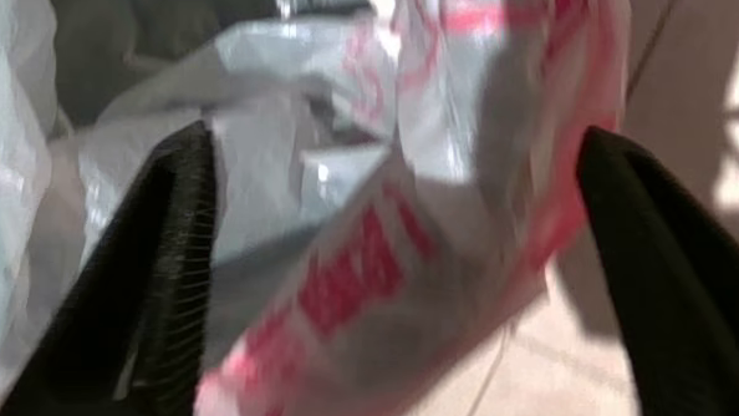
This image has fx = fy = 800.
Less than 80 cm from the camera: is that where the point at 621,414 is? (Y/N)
Y
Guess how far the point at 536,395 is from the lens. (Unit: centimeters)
about 41.5 cm
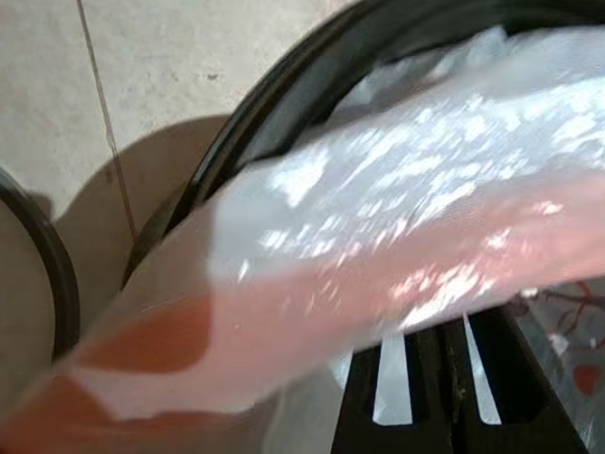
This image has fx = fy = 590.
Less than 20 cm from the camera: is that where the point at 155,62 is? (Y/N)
N
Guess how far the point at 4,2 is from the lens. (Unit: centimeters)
about 41.6 cm
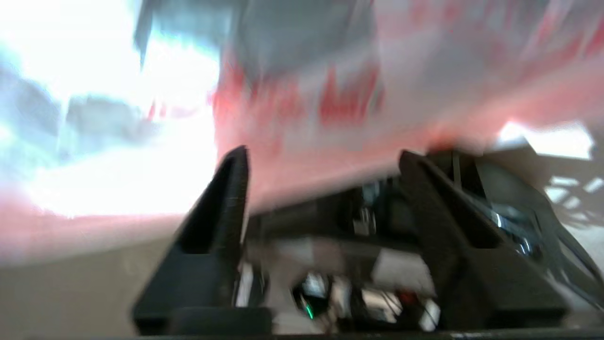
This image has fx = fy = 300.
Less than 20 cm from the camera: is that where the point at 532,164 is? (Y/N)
N
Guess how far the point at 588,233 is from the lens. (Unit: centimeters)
about 52.7 cm
